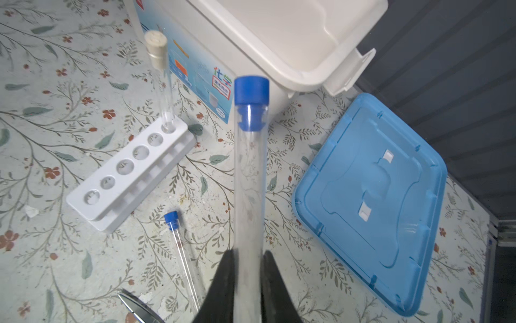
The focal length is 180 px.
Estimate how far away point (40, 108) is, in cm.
24.5
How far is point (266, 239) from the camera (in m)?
0.26
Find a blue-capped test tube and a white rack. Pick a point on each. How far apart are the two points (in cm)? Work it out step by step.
Blue-capped test tube: pixel (190, 277), depth ≈ 22.4 cm
White rack: pixel (113, 191), depth ≈ 19.2 cm
Difference across the image ≈ 12.8 cm
Depth difference = 22.4 - 19.2 = 3.2 cm
Straight-line distance = √(difference across the image² + depth difference²) = √(12.8² + 3.2²) = 13.2 cm
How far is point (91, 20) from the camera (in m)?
0.31
